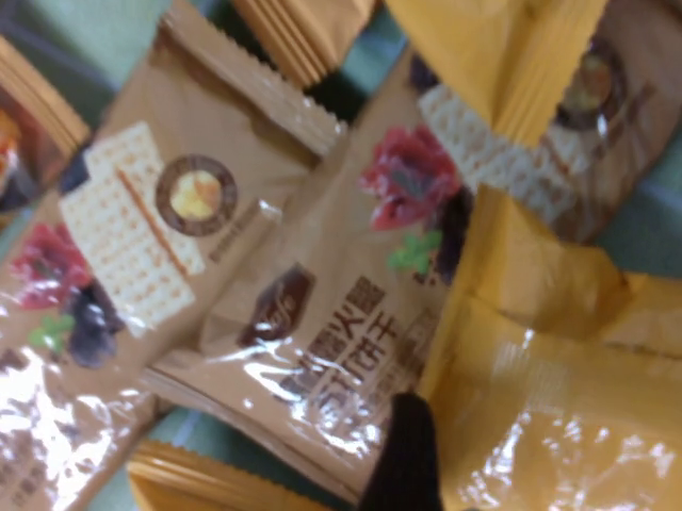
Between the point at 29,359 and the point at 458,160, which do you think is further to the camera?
the point at 29,359

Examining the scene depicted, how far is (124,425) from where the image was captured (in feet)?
0.508

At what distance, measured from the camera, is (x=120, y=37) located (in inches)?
6.76

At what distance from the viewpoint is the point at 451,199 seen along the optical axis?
138mm

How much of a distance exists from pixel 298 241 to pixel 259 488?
0.181 ft

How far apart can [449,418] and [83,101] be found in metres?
0.124

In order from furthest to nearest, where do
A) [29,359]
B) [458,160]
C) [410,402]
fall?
[29,359]
[458,160]
[410,402]

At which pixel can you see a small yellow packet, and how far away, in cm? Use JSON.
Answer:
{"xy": [554, 395], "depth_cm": 11.4}

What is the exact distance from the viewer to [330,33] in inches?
5.39

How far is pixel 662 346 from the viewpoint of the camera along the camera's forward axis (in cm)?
11.7

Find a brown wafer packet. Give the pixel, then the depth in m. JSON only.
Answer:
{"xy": [321, 320], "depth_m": 0.140}

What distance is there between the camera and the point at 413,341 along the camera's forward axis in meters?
0.139

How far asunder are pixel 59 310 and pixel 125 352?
19 millimetres

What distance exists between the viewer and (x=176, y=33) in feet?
0.507

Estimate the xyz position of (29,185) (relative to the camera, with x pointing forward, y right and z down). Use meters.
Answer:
(0.161, -0.076, -0.021)

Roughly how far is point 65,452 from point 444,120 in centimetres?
11.8

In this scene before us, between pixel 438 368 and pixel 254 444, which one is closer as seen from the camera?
pixel 438 368

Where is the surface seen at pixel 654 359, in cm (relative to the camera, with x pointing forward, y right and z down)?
(11.6, 5.6, 1.6)

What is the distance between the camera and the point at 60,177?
0.519 ft
